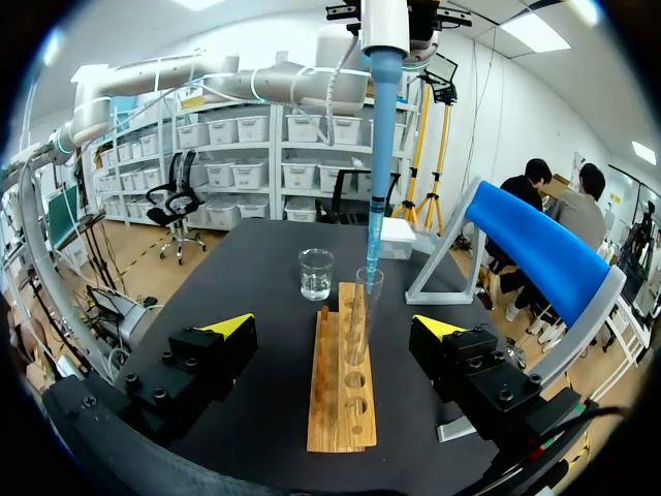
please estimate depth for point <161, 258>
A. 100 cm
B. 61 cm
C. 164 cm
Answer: C
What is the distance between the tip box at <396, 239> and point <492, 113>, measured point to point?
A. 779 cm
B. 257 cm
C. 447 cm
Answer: B
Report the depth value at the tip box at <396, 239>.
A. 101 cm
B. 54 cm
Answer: B
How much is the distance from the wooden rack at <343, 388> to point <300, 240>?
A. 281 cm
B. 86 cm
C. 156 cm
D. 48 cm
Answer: D
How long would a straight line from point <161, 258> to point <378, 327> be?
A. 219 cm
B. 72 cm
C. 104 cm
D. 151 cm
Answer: A
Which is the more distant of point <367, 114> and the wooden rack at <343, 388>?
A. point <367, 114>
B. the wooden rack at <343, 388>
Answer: A
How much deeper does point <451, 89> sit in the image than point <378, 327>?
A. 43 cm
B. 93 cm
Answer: B
